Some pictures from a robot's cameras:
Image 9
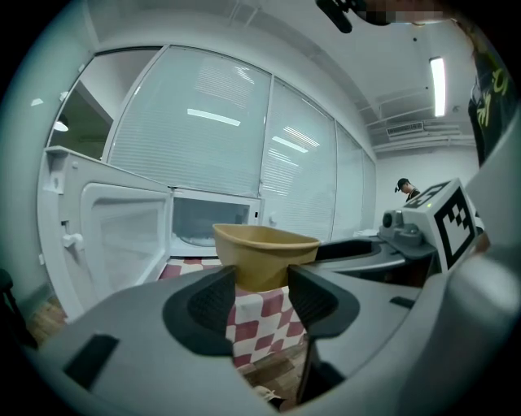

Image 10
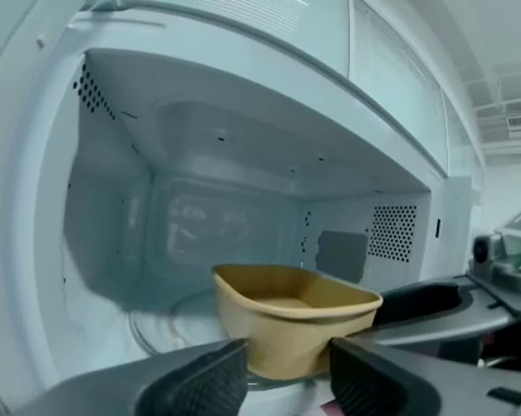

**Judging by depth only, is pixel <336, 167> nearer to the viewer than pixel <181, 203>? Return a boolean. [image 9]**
false

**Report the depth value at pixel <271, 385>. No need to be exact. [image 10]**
10 cm

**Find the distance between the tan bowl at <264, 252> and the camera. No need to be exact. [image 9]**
9 cm

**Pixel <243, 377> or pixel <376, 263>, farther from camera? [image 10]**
pixel <376, 263>

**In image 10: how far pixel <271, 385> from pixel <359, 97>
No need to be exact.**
21 cm

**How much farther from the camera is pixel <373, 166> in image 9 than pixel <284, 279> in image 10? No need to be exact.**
193 cm

